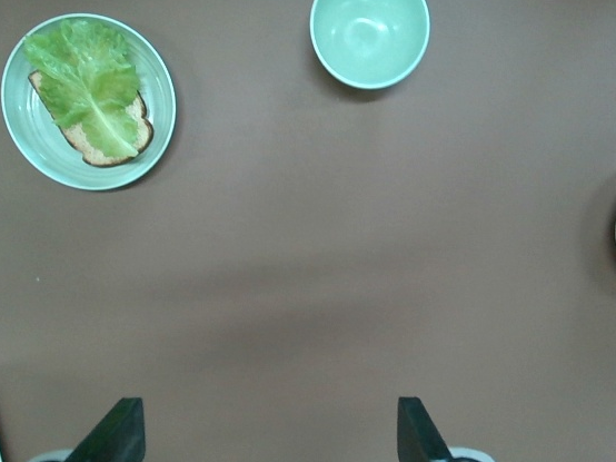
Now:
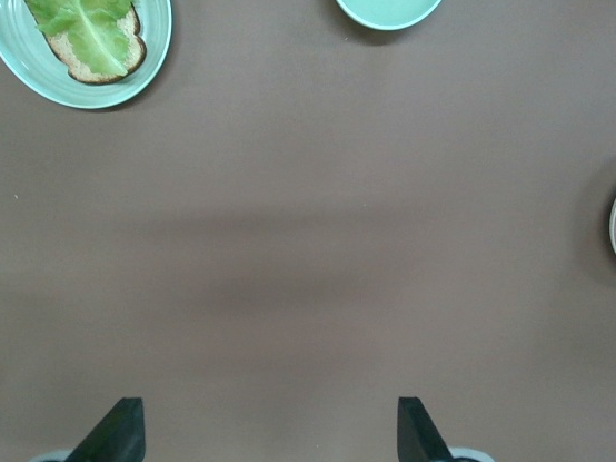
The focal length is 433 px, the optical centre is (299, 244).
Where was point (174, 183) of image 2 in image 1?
[188, 250]
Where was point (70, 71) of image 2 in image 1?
[84, 157]
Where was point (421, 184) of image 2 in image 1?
[426, 225]
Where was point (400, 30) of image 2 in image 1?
[388, 86]
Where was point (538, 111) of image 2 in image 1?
[528, 144]
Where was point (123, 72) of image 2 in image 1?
[134, 153]
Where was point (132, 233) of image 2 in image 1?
[152, 302]
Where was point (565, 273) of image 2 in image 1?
[581, 296]
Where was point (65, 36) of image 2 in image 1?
[78, 126]
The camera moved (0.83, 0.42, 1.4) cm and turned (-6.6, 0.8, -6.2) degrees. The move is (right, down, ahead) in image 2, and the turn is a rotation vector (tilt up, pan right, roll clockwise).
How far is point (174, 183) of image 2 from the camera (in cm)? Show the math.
Same point in image 1: (188, 250)
Lens distortion: small
Corrected for the turn = (188, 250) rotated by (6.6, -0.8, 6.2) degrees = (183, 187)
Parallax in x = 183 - 174 = 9 px, too small to triangulate
Depth: about 53.5 cm
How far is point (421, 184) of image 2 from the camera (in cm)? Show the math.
Same point in image 1: (426, 225)
Lens distortion: small
Corrected for the turn = (426, 225) rotated by (6.6, -0.8, 6.2) degrees = (425, 189)
Parallax in y = 189 - 184 = 5 px, too small to triangulate
Depth: about 54.9 cm
